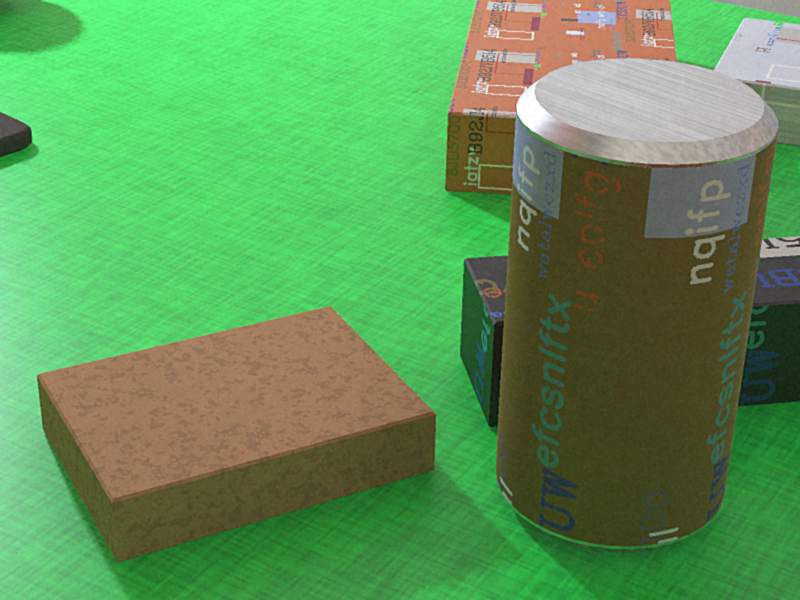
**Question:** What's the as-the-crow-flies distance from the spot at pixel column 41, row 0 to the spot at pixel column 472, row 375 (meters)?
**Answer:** My estimate is 0.452 m.

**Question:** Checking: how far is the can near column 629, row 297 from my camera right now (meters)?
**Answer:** I'd estimate 0.377 m.

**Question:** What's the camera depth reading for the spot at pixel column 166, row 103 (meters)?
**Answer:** Around 0.706 m.

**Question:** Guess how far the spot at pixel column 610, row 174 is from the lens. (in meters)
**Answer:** 0.364 m or so.

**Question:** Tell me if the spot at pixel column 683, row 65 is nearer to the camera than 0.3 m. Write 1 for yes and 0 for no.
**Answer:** 0

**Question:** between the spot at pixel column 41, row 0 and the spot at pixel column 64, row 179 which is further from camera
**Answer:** The farther one is the spot at pixel column 41, row 0.

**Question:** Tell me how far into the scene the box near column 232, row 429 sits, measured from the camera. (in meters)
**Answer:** About 0.431 m from the camera.

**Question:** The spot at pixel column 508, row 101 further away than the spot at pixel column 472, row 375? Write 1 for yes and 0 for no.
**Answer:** 1

